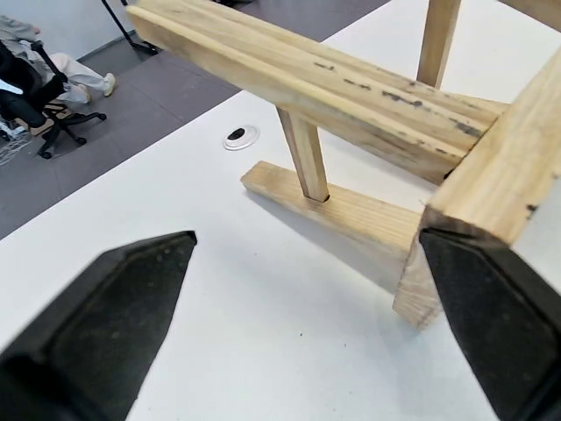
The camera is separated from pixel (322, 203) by 253 mm.
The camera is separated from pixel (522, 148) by 94 mm.
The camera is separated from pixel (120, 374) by 61 mm.
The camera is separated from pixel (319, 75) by 126 mm.
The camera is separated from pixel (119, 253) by 65 mm.
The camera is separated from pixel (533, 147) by 94 mm.
